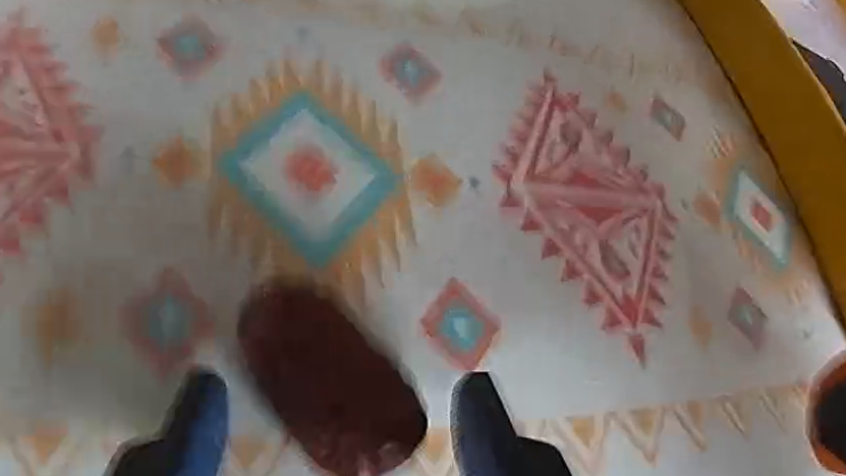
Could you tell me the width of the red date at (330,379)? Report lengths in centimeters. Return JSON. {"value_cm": 2.4}
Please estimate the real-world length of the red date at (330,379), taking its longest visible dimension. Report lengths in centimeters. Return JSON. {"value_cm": 4.5}
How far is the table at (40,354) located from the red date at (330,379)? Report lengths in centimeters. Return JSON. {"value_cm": 6.4}
